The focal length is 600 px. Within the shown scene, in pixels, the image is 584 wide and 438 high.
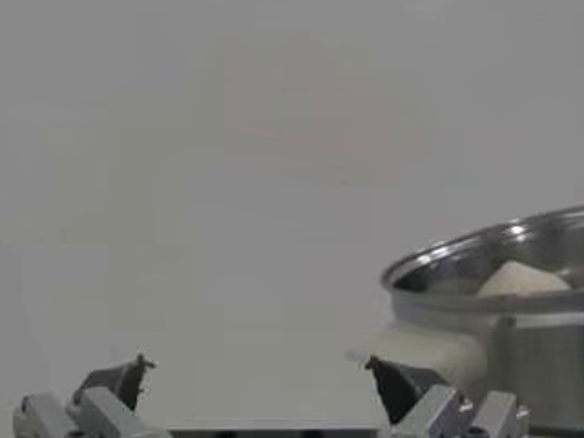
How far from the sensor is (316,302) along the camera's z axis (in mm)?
716

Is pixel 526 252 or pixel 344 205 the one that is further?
pixel 344 205

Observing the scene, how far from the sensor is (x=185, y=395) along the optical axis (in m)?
0.695

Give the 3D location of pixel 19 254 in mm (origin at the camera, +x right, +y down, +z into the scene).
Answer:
(-308, 40, 647)

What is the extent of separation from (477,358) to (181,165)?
1.443ft

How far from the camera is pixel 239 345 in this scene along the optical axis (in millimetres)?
702

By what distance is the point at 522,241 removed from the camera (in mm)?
503

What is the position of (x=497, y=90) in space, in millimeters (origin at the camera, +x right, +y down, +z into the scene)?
(239, -151, 738)

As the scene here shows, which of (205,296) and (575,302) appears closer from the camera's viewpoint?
(575,302)

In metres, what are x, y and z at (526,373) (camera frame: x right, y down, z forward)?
(0.114, 0.076, 0.305)

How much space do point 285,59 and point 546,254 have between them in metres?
0.351

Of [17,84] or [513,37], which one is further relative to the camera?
[513,37]

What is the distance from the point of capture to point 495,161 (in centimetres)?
74.6

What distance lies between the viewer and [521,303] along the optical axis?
300 millimetres

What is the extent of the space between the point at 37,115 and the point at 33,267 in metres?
0.169

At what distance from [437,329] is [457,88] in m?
0.460

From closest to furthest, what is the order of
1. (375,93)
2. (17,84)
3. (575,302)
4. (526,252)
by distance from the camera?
(575,302) → (526,252) → (17,84) → (375,93)

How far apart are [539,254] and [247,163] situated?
1.065 ft

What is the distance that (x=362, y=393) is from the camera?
0.731 metres

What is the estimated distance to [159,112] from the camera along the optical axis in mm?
664

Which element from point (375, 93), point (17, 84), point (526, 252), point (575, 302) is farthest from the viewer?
point (375, 93)

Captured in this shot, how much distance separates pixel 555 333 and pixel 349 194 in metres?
0.431

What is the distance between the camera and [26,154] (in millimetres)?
640
